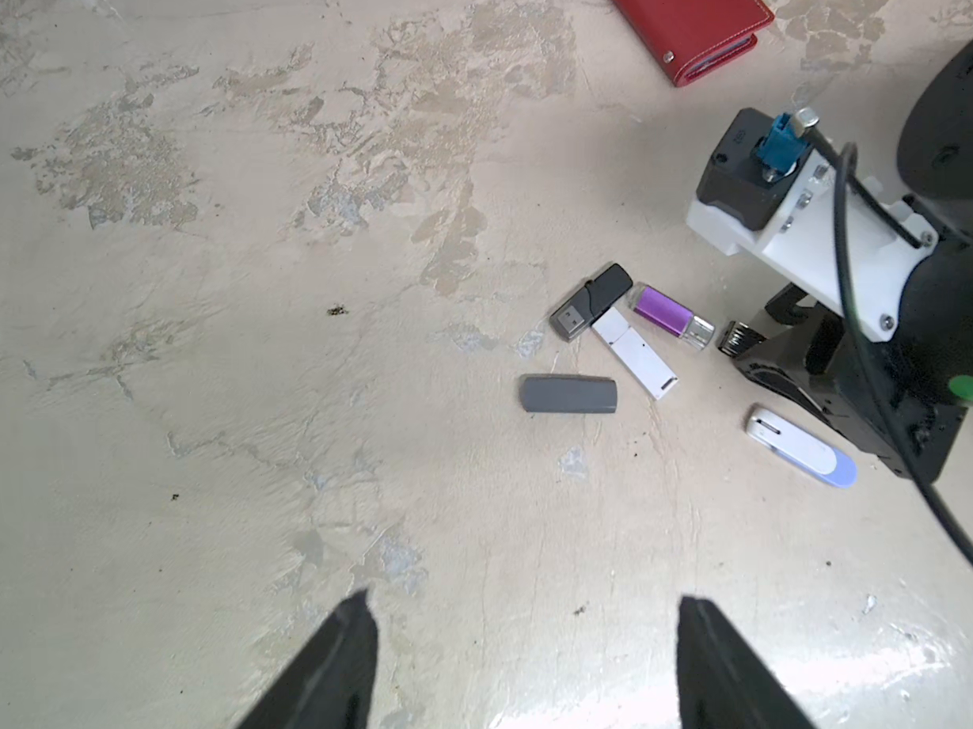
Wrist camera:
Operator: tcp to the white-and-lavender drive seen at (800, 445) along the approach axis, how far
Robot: Along the tool axis, the white-and-lavender drive seen at (800, 445) sits beyond the tool tip by 173 mm.
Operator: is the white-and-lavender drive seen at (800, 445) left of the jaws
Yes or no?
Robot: no
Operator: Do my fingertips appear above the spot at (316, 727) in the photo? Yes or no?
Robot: Yes.
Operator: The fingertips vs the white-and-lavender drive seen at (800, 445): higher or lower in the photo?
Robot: The fingertips are lower in the photo.
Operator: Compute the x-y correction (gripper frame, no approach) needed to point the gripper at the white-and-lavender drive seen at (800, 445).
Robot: In the gripper's own frame, pointing the fingers straight at the white-and-lavender drive seen at (800, 445) calls for a shift of 147 mm to the right and 100 mm down.
